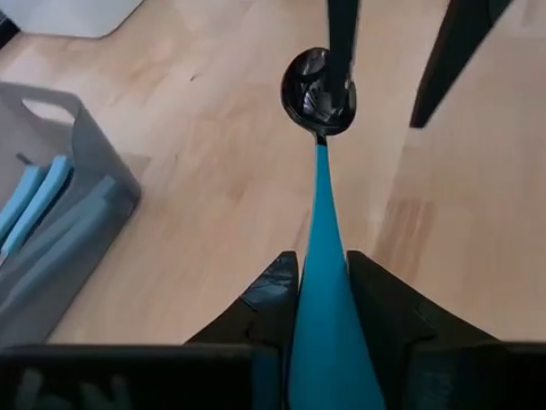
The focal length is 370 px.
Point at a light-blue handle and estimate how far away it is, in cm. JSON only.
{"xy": [59, 171], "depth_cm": 29.7}
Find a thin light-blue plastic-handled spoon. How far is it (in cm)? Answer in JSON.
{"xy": [332, 380], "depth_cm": 7.5}
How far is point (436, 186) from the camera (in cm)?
22.1
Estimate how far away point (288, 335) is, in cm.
6.8
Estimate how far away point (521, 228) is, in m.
0.195
